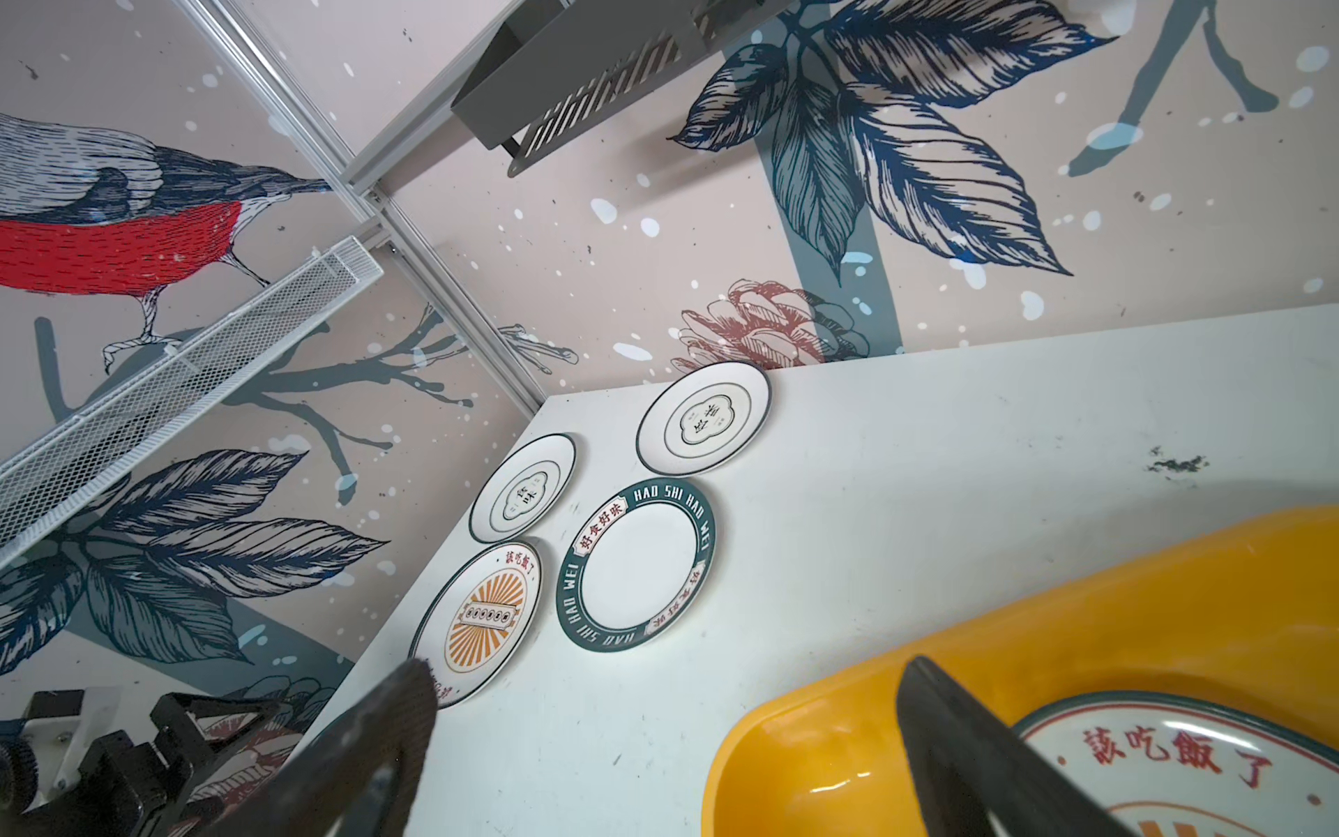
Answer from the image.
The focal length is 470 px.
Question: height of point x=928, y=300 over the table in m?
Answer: 0.042 meters

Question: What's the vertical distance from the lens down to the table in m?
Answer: 0.350 meters

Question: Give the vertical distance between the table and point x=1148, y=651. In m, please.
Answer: 0.020 meters

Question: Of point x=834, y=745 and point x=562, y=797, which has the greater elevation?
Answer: point x=834, y=745

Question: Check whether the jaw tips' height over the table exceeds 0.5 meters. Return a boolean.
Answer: false

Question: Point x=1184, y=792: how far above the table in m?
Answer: 0.022 meters

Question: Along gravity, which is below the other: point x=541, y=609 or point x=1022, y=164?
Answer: point x=541, y=609

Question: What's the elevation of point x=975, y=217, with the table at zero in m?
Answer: 0.112 meters

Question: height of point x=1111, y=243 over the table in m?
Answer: 0.064 meters

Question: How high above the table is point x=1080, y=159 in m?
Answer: 0.135 meters

